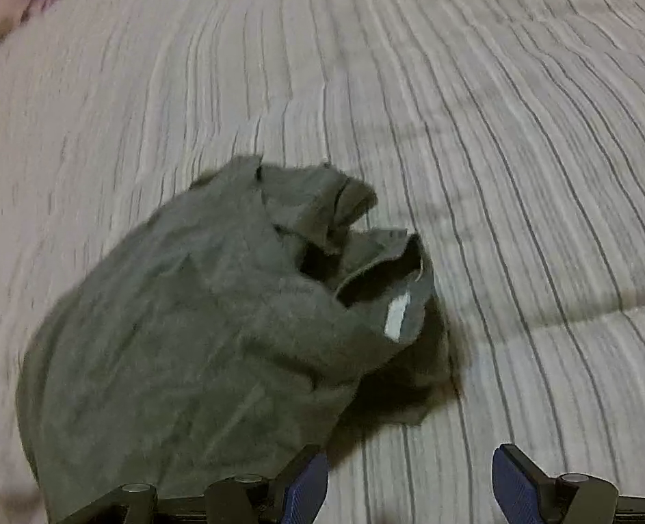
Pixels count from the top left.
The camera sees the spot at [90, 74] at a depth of 70.5 centimetres.
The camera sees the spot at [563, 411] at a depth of 20.1 centimetres.
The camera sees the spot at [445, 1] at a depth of 44.2 centimetres.
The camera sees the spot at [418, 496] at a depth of 20.6 centimetres.
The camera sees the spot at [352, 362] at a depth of 21.9 centimetres.
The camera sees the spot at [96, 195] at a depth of 49.0 centimetres.
